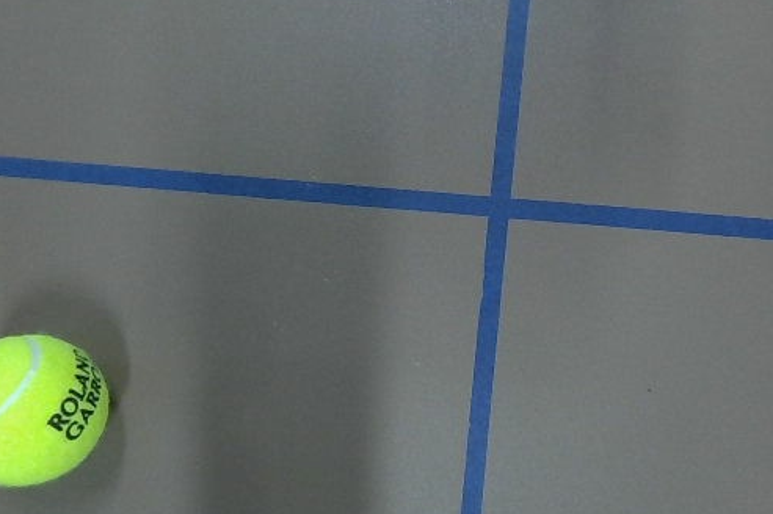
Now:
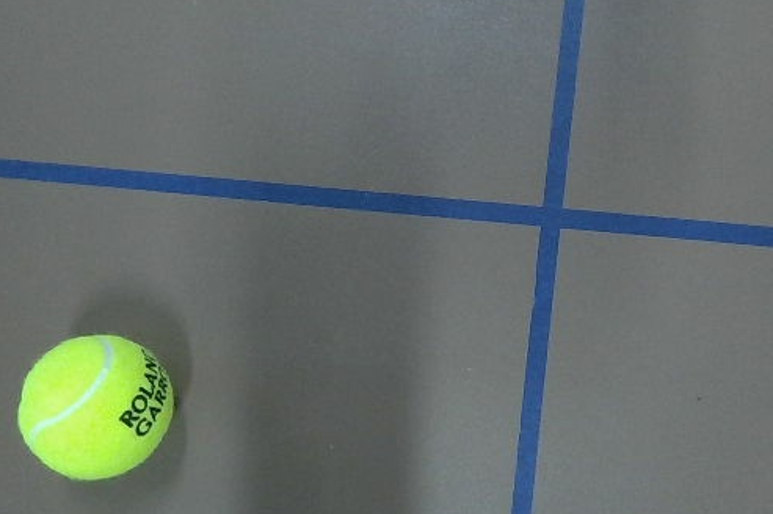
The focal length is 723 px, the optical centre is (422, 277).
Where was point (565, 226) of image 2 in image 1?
[513, 216]
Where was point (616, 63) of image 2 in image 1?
[565, 49]
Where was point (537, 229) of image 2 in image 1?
[484, 219]
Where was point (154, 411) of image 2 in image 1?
[86, 413]
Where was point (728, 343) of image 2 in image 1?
[678, 334]
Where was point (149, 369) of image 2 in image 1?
[81, 369]
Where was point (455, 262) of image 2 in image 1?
[402, 254]
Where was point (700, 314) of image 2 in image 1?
[650, 304]
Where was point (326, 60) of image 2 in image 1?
[266, 45]
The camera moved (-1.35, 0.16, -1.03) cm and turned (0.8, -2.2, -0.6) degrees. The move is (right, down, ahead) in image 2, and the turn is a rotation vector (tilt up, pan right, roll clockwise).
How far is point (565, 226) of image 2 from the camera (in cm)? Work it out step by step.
Same point in image 1: (513, 216)
Lens distortion: small
Without the rotation = (513, 216) rotated by (-0.8, 2.2, 0.6) degrees = (542, 227)
Parallax in x = 542 - 565 = -23 px
Pixels from centre = 542 - 422 = 120 px
Depth = (focal length * move right - pixels from centre * move ahead) / parallax = (723 * (-1.35) - 120 * (-1.03)) / (-23) = (-976.05 - (-123.6)) / (-23) = -852.45 / (-23) = 37.1 cm
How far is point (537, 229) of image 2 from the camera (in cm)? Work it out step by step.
Same point in image 1: (484, 219)
Lens distortion: small
Without the rotation = (484, 219) rotated by (-0.8, 2.2, 0.6) degrees = (513, 230)
Parallax in x = 513 - 537 = -24 px
Pixels from centre = 513 - 422 = 91 px
Depth = (focal length * move right - pixels from centre * move ahead) / parallax = (723 * (-1.35) - 91 * (-1.03)) / (-24) = (-976.05 - (-93.73)) / (-24) = -882.32 / (-24) = 36.8 cm
